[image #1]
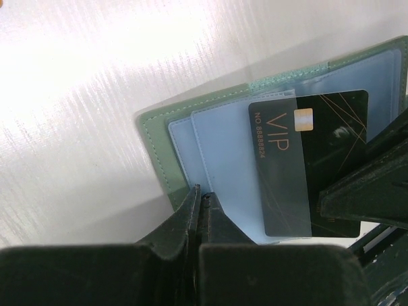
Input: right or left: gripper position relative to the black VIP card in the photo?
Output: Left
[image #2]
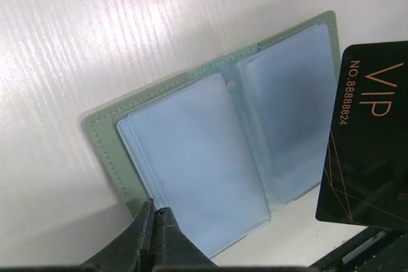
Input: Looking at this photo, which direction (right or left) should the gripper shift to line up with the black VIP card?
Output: Right
